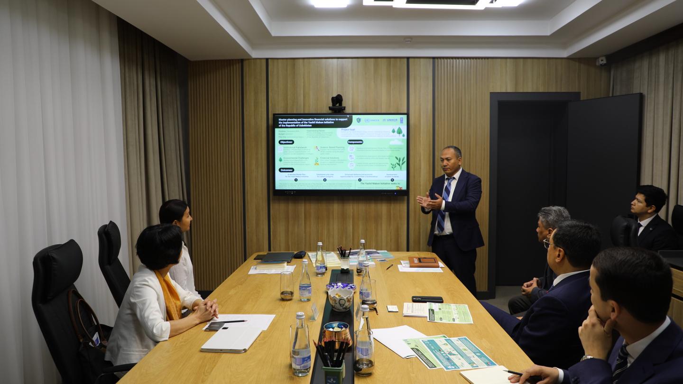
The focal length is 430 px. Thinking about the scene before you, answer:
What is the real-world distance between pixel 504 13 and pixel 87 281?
14.6ft

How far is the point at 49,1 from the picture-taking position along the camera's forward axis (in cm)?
298

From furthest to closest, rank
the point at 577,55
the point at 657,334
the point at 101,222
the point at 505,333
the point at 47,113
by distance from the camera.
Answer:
the point at 577,55
the point at 101,222
the point at 47,113
the point at 505,333
the point at 657,334

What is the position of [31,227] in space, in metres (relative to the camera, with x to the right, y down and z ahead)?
(-1.99, 0.23, 2.75)

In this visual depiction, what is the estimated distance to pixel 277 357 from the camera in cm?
173

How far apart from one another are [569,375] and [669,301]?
44cm

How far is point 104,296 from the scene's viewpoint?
11.3 ft

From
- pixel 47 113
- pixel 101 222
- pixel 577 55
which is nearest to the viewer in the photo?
pixel 47 113

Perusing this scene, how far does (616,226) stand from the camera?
338 centimetres

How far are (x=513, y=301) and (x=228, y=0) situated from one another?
3231 mm

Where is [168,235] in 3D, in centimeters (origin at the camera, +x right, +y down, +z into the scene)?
(-85, 21, 211)

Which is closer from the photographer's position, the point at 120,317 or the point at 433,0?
the point at 120,317

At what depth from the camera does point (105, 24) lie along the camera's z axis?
11.7 feet

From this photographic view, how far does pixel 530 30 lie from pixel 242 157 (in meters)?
3.37

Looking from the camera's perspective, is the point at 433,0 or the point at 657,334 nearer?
the point at 657,334

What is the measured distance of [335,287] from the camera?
2273 mm

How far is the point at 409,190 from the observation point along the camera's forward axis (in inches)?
189

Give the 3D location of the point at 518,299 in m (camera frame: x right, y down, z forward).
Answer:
(1.29, 0.79, 3.12)

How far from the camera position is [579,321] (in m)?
1.81

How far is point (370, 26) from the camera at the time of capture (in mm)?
4430

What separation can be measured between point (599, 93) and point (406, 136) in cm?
225

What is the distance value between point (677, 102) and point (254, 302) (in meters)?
4.07

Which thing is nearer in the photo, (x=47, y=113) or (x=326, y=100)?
(x=47, y=113)
